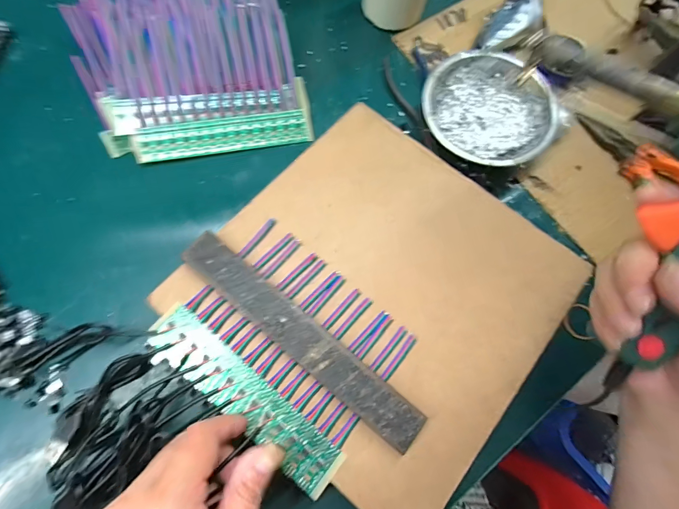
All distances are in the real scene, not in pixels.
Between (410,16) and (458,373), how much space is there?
380mm

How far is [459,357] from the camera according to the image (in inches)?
10.86

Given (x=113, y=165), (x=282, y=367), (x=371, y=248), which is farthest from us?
(x=113, y=165)

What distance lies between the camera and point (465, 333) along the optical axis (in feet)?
0.930

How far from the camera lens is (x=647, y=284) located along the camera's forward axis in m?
0.194

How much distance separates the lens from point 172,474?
0.182m

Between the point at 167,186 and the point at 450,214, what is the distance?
0.853 ft

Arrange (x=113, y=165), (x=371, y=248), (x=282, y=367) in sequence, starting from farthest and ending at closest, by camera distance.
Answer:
(x=113, y=165) > (x=371, y=248) > (x=282, y=367)

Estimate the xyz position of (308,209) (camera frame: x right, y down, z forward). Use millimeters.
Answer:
(-26, -38, 305)

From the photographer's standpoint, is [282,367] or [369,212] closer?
[282,367]

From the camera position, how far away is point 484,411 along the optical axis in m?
0.265

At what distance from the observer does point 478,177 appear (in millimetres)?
368

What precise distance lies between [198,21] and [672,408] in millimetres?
467

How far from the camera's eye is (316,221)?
30.3 centimetres

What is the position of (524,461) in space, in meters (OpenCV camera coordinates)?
(0.367, 0.410, 0.717)

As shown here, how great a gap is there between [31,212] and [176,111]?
156 mm

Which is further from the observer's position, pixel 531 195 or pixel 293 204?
pixel 531 195

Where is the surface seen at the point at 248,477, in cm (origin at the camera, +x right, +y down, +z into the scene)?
(-4.8, 11.9, 19.3)

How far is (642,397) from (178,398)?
1.011 ft

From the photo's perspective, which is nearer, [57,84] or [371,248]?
[371,248]

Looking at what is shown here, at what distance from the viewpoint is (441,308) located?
0.951ft

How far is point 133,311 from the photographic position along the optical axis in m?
0.301

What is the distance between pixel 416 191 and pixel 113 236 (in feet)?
0.888
